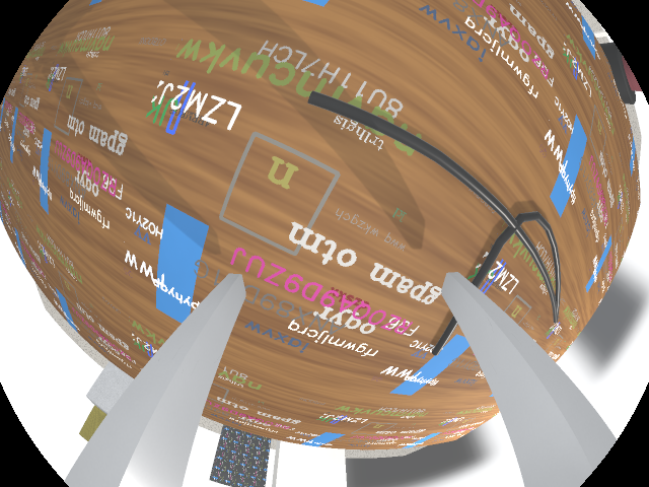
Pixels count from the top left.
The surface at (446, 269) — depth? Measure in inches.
About 4.4 in
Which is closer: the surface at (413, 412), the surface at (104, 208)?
The surface at (104, 208)
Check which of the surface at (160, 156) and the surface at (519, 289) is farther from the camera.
The surface at (519, 289)
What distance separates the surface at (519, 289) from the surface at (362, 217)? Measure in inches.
About 5.8 in
